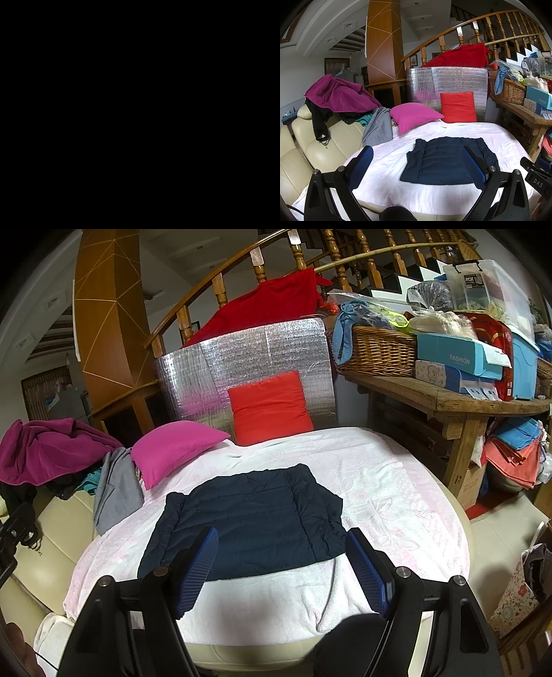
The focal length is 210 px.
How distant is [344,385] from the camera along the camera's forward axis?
115.8cm

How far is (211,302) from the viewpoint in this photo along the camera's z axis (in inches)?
123.37

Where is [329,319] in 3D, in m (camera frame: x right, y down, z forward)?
(0.225, -0.678, 0.758)

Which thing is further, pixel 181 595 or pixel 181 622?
pixel 181 622

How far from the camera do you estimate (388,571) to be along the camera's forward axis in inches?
2.82

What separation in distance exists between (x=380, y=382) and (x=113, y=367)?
1328mm

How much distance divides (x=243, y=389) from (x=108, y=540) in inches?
39.42

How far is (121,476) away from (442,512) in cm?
117.7

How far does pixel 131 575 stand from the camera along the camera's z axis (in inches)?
16.77

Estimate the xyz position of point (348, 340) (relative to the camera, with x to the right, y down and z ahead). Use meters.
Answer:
(0.276, -0.515, 0.698)

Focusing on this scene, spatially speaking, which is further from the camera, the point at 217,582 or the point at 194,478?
the point at 194,478

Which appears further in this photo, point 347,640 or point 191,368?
point 191,368

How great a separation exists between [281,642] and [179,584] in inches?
13.32

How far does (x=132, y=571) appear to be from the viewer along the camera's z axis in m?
0.439

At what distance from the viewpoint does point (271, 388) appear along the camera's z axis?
108.9 cm

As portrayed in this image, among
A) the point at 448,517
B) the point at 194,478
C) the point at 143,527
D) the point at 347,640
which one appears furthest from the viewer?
the point at 194,478

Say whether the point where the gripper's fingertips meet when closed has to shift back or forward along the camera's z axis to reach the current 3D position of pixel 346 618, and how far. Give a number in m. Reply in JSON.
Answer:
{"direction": "forward", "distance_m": 0.161}

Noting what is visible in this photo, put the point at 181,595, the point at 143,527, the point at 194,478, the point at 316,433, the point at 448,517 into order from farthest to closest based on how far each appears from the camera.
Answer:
the point at 316,433
the point at 194,478
the point at 143,527
the point at 448,517
the point at 181,595

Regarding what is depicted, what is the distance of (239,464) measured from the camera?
2.785ft

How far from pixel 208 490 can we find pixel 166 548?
0.646ft

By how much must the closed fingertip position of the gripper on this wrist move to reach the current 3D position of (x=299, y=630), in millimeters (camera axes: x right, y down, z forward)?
(34, 247, 165)

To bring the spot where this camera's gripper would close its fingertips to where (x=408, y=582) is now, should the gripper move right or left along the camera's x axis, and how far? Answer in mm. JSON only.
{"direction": "right", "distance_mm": 49}

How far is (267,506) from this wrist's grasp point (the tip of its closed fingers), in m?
0.369

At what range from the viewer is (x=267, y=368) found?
3.594ft

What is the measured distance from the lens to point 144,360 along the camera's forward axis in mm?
969

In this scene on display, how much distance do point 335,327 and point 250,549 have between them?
834mm

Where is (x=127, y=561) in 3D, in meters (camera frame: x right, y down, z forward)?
(-0.450, 0.272, 0.471)
